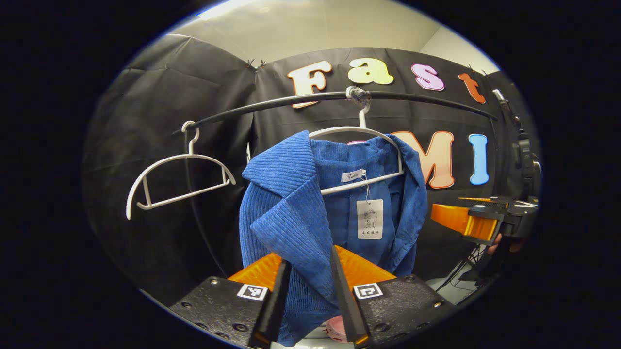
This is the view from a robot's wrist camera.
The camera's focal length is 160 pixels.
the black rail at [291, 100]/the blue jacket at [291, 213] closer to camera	The blue jacket
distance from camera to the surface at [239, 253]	76.2cm
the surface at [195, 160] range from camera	51.8cm
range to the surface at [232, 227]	73.8cm
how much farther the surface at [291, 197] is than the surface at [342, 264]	2.8cm
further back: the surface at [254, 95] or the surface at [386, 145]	The surface at [254, 95]
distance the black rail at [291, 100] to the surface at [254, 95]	82.0cm
